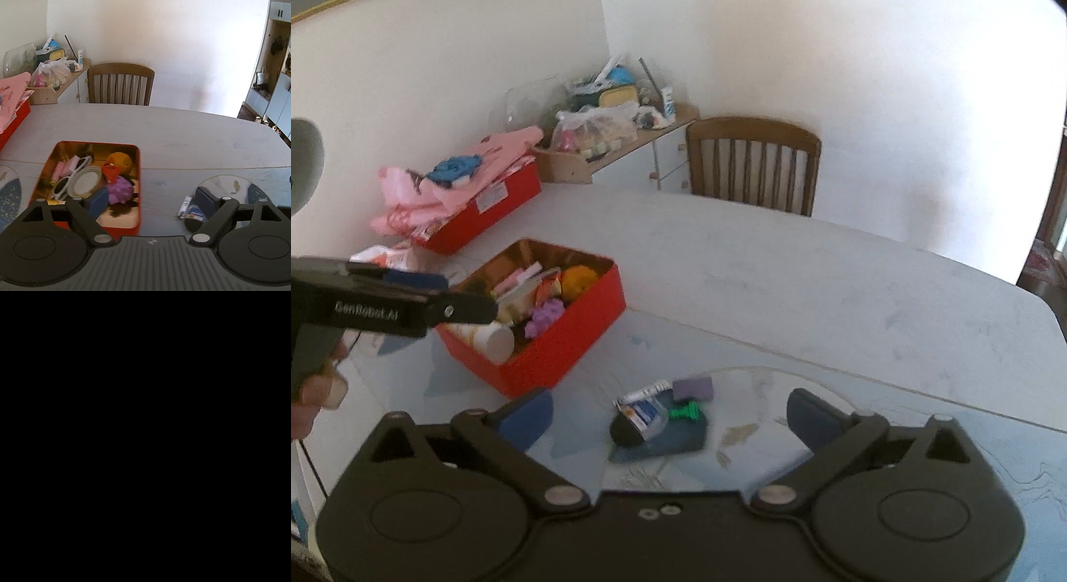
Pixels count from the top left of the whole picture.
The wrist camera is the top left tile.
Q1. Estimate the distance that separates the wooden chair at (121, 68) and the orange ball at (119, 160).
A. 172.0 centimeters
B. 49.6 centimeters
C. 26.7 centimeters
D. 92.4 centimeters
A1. D

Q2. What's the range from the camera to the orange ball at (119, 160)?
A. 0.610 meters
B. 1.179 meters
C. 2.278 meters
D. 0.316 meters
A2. D

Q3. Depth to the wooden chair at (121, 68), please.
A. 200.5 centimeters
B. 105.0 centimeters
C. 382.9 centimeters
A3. B

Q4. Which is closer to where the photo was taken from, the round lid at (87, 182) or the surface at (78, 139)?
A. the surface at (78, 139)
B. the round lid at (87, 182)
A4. B

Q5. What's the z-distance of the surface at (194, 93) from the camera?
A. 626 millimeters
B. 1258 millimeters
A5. B

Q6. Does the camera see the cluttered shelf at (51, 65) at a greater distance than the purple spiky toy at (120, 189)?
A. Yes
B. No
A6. A

